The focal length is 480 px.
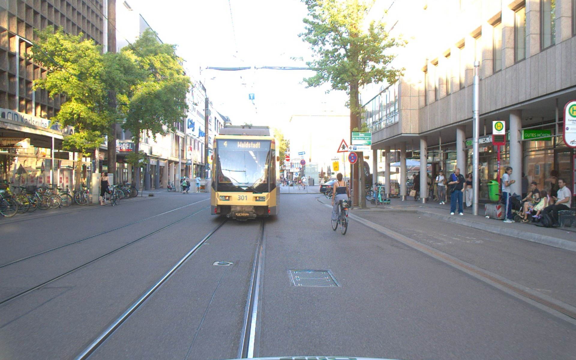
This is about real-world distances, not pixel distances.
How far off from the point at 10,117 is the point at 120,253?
17.4 metres

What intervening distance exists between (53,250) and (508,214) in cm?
1370

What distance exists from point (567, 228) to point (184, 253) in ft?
35.8

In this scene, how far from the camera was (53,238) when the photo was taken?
41.7ft

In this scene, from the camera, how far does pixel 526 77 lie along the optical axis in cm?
1643

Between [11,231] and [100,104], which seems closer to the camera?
[11,231]

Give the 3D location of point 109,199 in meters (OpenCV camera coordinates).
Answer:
(-9.95, 1.16, 26.38)

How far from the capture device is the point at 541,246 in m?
11.3

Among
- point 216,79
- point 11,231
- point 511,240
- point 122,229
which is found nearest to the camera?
point 511,240

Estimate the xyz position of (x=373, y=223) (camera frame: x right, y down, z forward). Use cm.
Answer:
(294, 161, 1773)

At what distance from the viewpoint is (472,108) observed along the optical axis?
819 inches

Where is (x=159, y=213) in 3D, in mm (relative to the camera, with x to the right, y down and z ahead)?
(-6167, 1600, 22453)

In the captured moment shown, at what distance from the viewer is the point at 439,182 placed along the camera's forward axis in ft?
89.4

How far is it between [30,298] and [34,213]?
1521cm

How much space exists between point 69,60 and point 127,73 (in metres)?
2.96

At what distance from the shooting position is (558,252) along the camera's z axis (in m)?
10.3

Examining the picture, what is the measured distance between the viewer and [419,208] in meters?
23.1

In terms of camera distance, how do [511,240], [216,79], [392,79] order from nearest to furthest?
1. [511,240]
2. [216,79]
3. [392,79]

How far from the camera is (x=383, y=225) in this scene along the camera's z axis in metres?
17.1

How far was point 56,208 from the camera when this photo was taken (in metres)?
23.4

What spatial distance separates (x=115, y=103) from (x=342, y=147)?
47.3 ft

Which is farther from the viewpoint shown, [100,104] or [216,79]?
[100,104]

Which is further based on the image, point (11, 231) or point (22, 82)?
point (22, 82)
